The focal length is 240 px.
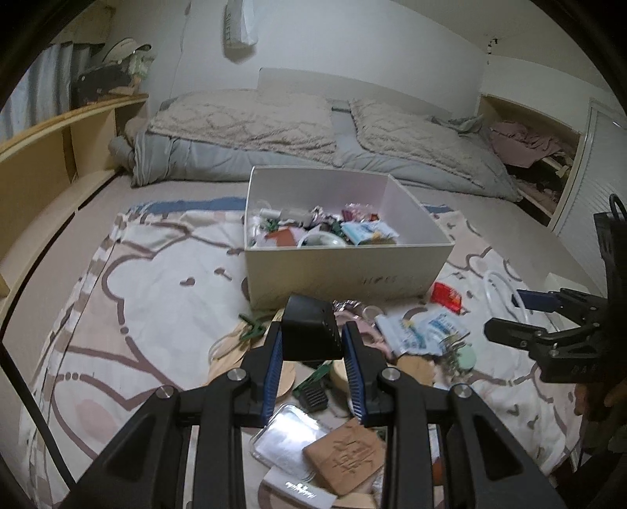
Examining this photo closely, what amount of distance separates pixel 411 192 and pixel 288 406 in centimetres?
85.3

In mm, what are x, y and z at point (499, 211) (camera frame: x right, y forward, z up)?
(883, 850, 268)

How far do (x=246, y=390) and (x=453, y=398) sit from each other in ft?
0.23

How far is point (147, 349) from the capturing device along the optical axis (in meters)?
0.25

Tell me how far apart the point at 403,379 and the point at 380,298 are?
312 millimetres

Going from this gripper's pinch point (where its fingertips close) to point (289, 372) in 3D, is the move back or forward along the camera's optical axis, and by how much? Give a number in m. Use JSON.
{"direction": "forward", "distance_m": 0.121}

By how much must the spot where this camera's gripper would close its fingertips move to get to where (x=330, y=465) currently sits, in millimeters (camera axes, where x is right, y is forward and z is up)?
(17, 34, -144)

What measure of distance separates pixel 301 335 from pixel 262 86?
1199 mm

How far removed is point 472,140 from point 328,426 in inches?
63.55

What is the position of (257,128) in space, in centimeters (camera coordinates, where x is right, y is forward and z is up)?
(-18.5, 70.8, 47.7)

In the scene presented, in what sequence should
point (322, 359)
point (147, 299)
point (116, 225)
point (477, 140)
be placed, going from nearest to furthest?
point (322, 359) < point (147, 299) < point (116, 225) < point (477, 140)

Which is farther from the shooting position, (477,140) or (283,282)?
(477,140)

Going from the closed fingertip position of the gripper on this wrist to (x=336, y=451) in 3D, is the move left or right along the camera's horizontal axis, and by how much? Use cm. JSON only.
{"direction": "right", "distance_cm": 2.4}

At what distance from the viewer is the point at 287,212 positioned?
46.5 centimetres

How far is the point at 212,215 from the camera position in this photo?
1.559 feet

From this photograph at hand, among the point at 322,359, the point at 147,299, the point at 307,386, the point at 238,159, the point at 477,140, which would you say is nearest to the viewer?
the point at 322,359

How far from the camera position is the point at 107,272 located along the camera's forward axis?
303 mm

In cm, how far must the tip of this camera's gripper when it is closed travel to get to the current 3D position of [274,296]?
20.3

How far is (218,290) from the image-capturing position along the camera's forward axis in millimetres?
353

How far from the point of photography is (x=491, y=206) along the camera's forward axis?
880 mm

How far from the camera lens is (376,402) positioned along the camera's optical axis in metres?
0.07

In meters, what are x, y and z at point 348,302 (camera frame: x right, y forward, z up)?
(0.052, 0.336, -0.049)

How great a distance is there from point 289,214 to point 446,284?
339mm

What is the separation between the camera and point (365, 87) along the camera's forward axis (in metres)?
0.96

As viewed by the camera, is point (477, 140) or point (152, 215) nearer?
point (152, 215)

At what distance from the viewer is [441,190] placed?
0.91 metres
